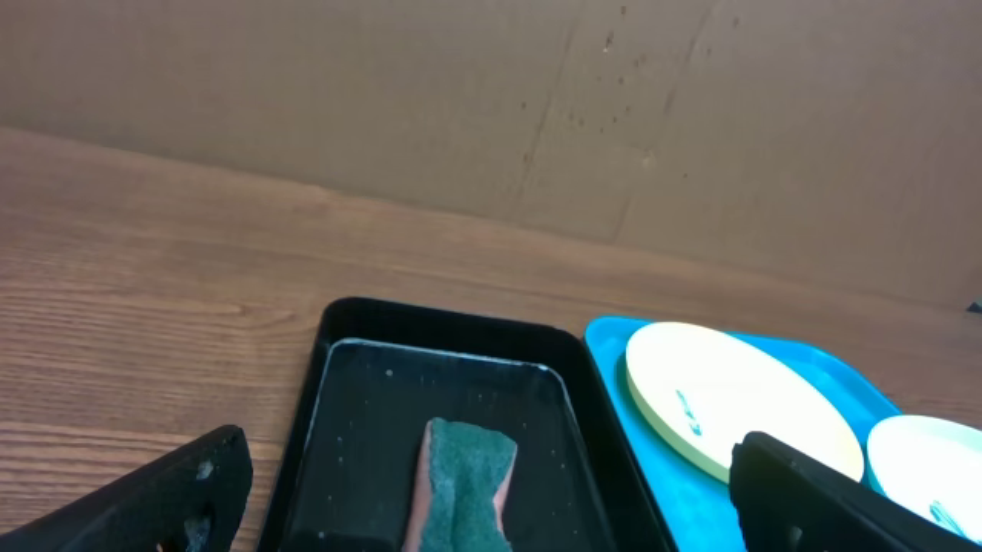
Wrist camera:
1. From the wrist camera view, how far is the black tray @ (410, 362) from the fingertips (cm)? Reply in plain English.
The black tray is 26.1 cm away.
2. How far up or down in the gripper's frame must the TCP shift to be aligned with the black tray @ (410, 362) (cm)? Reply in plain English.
Move the gripper 13.5 cm down.
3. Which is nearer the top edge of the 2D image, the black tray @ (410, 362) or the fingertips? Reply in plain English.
The black tray @ (410, 362) is closer to the top edge than the fingertips.
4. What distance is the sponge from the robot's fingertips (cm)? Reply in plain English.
approx 18.1 cm
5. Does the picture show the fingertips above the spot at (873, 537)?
Yes.
